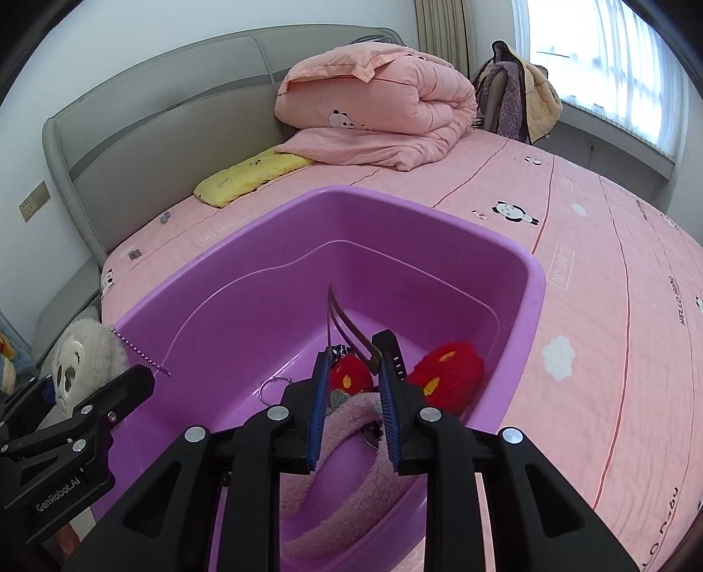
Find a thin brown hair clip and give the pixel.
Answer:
[347,334]

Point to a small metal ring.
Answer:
(273, 389)

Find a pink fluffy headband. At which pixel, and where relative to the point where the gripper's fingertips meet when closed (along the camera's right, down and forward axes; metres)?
(352, 422), offset (-0.002, 0.085, 0.121)

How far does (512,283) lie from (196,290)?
0.904 feet

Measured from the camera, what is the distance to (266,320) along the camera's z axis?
0.301m

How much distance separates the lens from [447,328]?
11.18 inches

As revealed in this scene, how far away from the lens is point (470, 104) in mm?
884

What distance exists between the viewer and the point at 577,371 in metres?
0.278

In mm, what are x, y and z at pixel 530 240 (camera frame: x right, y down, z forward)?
(381, -130, 482)

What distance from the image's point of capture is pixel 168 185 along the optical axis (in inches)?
29.48

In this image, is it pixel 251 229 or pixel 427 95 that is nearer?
pixel 251 229

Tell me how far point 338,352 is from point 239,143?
96.7 centimetres

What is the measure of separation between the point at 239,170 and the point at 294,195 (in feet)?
0.982

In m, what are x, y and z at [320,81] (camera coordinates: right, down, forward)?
(-0.109, -0.724, 0.672)

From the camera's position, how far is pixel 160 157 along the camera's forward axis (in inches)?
26.36

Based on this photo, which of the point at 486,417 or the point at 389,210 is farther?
the point at 389,210

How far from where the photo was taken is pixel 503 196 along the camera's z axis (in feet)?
2.027

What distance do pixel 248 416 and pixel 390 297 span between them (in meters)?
0.231

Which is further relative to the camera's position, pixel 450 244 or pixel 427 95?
pixel 427 95

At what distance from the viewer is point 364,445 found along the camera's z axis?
0.874 feet

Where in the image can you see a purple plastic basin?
[396,198]
